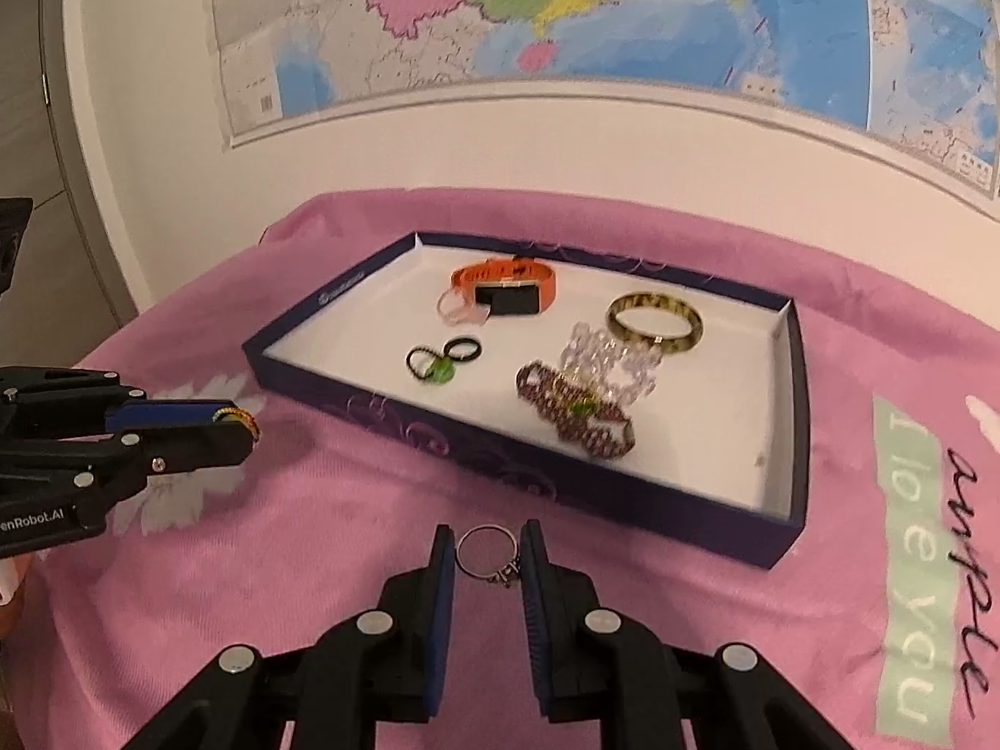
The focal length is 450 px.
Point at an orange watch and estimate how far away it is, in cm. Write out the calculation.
Pixel: (508, 285)
Edges: (456, 288), (555, 284)
Size in pixels = sqrt((555 - 456)^2 + (288 - 284)^2) = 99 px
True size ≈ 6.6 cm
Distance = focal length * true size / size in pixels = 450 * 6.6 / 99 = 30.0 cm
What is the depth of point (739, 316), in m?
0.259
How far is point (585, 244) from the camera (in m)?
0.363
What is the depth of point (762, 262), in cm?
29.3
